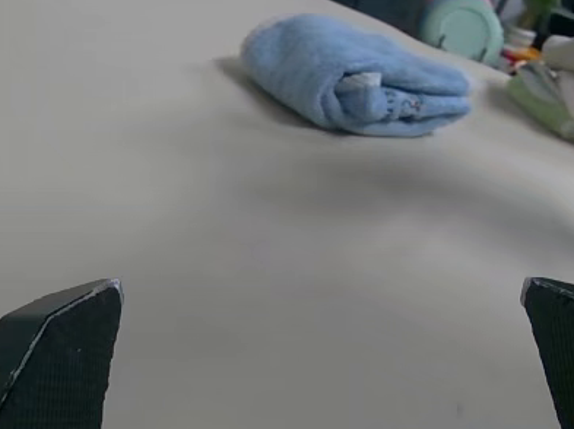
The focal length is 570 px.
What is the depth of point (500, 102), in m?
0.614
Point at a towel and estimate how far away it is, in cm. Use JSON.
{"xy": [349, 79], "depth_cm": 39.2}
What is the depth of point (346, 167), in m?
0.360
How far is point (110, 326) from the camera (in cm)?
9.7
